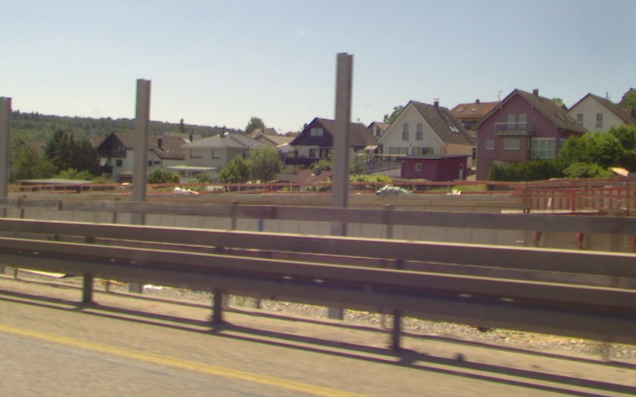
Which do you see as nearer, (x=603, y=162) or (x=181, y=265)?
(x=181, y=265)

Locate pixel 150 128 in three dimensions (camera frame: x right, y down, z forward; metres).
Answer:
(-3.64, -1.47, 14.27)

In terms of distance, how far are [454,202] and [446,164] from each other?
4008 centimetres

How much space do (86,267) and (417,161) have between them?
217ft

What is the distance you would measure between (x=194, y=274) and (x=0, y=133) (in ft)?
41.3

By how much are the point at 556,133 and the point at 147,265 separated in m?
74.1

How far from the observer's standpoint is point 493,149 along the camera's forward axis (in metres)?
79.5

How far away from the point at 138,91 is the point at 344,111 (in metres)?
5.10

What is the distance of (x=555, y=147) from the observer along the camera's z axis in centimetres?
7474

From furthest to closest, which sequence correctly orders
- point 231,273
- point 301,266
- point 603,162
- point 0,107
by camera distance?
point 603,162
point 0,107
point 301,266
point 231,273

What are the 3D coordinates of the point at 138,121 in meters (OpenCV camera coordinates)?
(-3.89, -1.60, 14.15)

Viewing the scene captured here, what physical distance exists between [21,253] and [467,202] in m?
27.0

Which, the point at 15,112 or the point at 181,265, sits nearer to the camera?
the point at 181,265

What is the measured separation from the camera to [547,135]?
75.3 meters

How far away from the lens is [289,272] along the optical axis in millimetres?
5888

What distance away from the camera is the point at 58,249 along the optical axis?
7.59 m

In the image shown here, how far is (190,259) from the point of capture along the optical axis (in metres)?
6.52

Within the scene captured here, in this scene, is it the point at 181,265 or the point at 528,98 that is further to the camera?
the point at 528,98

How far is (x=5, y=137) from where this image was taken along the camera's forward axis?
16.8 m

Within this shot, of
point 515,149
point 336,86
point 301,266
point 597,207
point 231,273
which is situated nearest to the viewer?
point 231,273

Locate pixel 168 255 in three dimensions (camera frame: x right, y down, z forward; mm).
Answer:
(-1514, 545, 6698)

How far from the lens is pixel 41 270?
9.25m

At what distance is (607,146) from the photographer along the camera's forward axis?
225 ft
